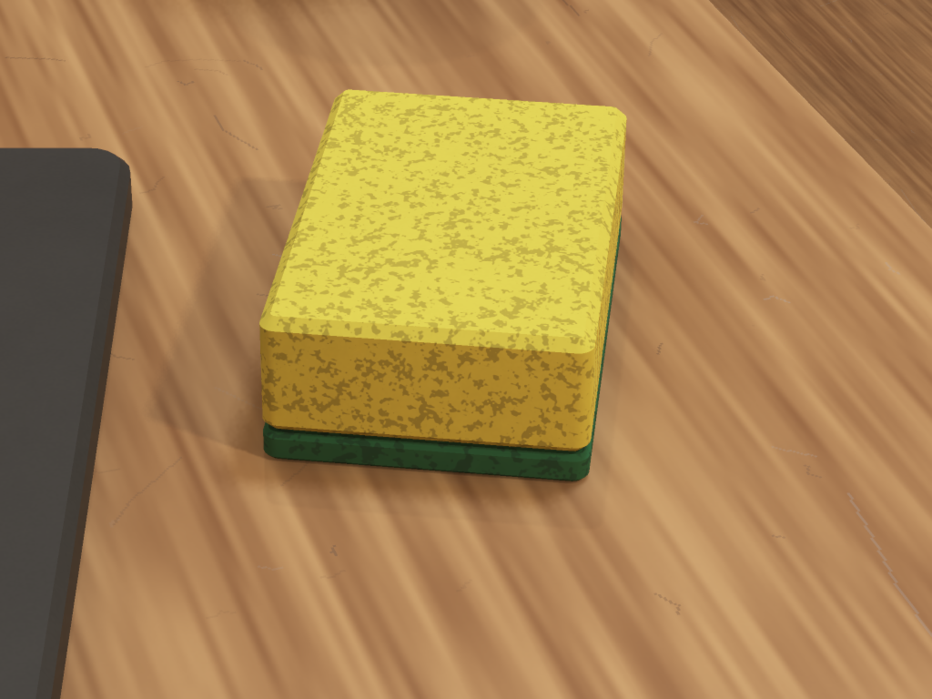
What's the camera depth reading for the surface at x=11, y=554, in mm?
453
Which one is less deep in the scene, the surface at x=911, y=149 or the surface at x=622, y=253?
surface at x=622, y=253
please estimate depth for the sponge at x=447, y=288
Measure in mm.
492
